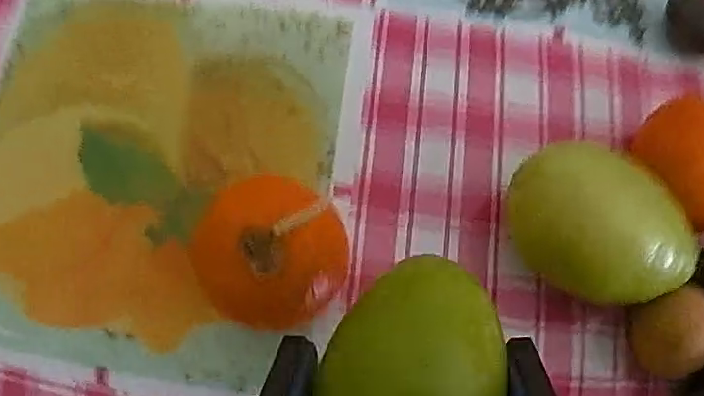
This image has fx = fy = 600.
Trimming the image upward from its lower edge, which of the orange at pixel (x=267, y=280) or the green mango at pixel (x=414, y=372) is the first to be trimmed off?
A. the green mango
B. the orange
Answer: A
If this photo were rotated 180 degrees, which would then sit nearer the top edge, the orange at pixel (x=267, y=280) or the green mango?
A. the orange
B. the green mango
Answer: B
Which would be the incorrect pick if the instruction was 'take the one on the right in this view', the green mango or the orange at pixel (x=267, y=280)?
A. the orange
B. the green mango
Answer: A
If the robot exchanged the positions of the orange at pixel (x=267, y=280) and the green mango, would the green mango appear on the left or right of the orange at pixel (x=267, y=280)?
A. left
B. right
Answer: A
